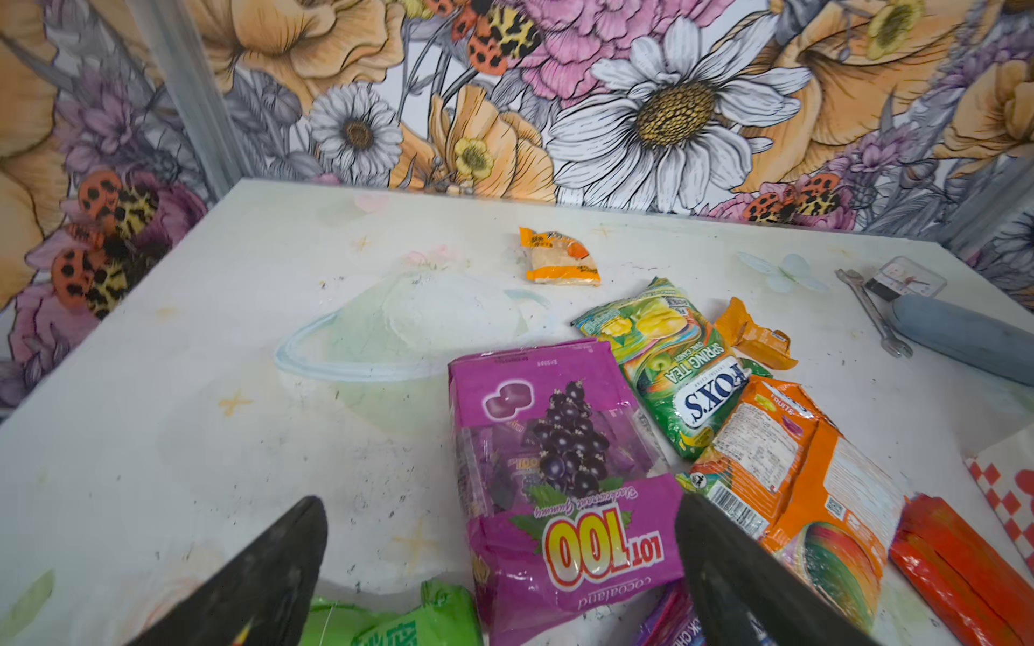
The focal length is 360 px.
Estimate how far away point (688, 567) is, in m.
0.094
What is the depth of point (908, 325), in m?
0.422
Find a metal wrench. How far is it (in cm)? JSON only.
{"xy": [895, 346], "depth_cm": 41.6}
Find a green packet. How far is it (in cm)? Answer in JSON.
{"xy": [443, 622], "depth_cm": 19.7}
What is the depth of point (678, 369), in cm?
32.6
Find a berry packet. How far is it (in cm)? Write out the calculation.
Location: (568, 487)
Edge pixels: (462, 505), (667, 472)
Size in pixels = √((667 − 462)² + (505 − 472)²) = 208 px
True size ≈ 12.9 cm
Distance from the camera = focal length × true size ÷ size in pixels = 360 × 12.9 ÷ 208 = 22.3 cm
